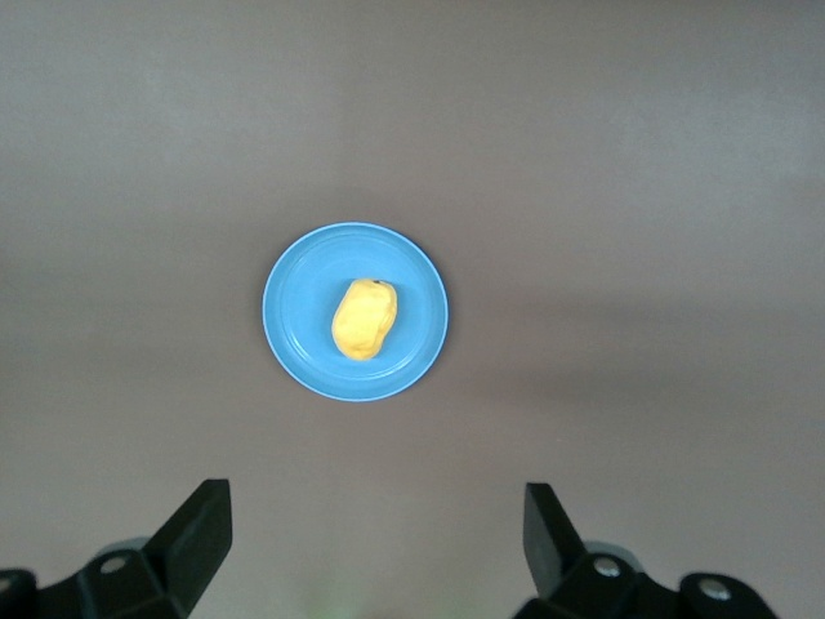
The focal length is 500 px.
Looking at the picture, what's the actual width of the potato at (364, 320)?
0.058 meters
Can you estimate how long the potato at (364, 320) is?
0.087 meters
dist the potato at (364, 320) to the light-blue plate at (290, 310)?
0.094 meters
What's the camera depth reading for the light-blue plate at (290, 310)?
0.548 meters
